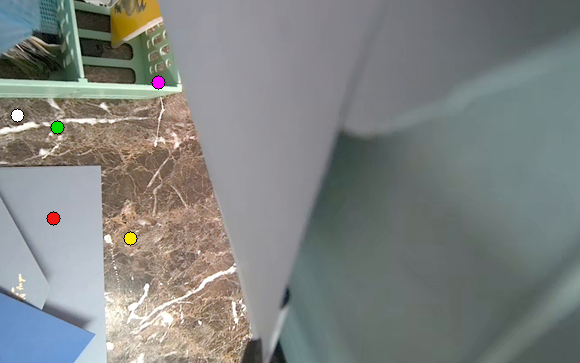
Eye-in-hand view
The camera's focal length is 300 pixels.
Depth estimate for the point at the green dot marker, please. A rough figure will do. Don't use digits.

Twenty-eight centimetres.

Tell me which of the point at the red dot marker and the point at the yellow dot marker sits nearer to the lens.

The point at the red dot marker.

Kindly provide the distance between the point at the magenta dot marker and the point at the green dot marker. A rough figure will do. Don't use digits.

Eleven centimetres.

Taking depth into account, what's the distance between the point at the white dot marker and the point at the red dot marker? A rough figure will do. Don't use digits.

Ten centimetres.

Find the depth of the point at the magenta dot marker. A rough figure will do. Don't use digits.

Thirty centimetres.

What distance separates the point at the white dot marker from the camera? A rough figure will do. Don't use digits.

Twenty-six centimetres.

